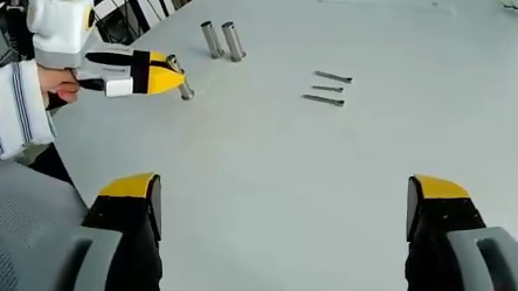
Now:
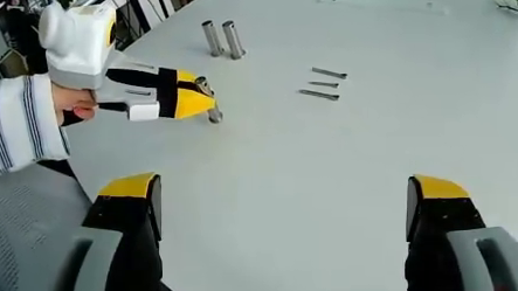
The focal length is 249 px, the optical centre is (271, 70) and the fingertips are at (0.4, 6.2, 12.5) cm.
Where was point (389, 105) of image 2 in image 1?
[395, 109]
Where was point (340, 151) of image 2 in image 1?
[345, 158]
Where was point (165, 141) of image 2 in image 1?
[163, 139]
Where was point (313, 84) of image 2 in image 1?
[317, 88]
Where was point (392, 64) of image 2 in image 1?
[397, 66]
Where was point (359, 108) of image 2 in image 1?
[362, 110]
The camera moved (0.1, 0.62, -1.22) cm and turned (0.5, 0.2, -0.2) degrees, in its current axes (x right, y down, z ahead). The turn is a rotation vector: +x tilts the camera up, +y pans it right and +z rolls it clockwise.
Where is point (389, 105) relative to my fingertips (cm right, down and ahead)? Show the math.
Same point in image 1: (395, 109)
Lens distortion: too large to triangulate
Depth ≈ 26.6 cm
Right of the camera ≈ 13.9 cm
Down from the camera ≈ 4.1 cm
From the fingertips = (right, down, depth) - fingertips = (13.9, 4.1, 26.6) - (0.4, 6.2, 12.5) = (13.5, -2.1, 14.1) cm
Is that point where the fingertips would close? no
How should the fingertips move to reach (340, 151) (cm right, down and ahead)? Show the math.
Same point in image 1: (345, 158)
Lens distortion: too large to triangulate
Depth ≈ 23.5 cm
Right of the camera ≈ 7.0 cm
Down from the camera ≈ 8.1 cm
From the fingertips = (right, down, depth) - fingertips = (7.0, 8.1, 23.5) - (0.4, 6.2, 12.5) = (6.6, 1.9, 11.0) cm
Is that point where the fingertips would close? no
